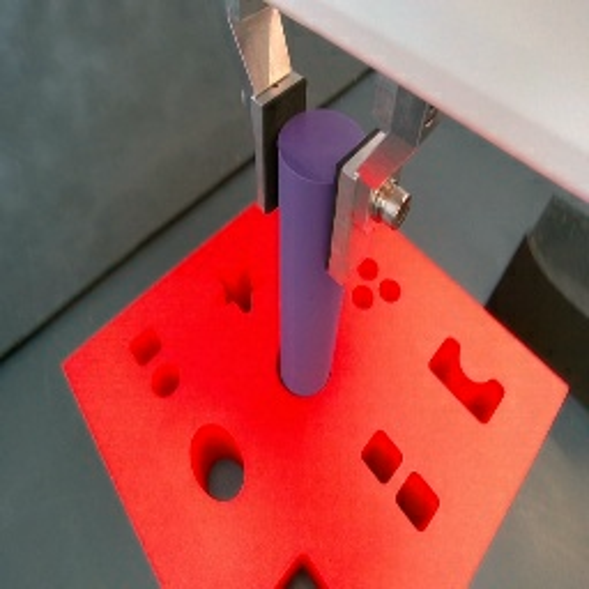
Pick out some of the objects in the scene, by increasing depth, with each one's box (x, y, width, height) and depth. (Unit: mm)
1. red board with holes: [64, 209, 502, 380], 211 mm
2. black object: [488, 198, 101, 209], 252 mm

